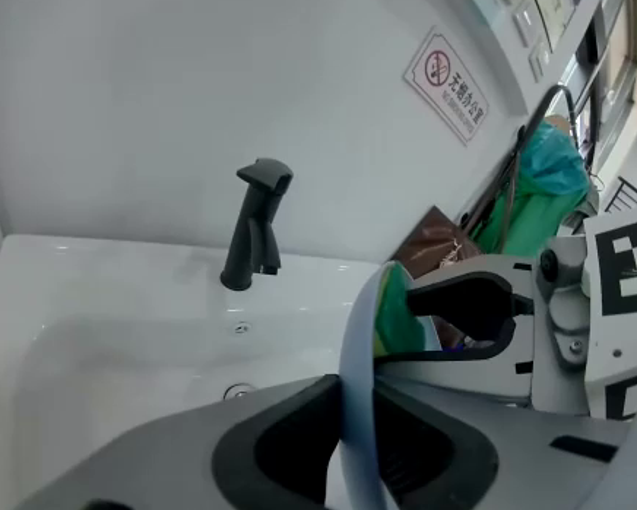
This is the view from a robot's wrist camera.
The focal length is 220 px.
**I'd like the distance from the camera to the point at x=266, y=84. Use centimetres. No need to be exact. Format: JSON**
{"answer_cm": 25}

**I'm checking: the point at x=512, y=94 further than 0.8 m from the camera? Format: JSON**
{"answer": false}

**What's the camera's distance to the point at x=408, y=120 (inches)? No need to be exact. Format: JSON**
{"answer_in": 14}

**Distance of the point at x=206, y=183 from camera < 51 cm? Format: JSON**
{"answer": true}

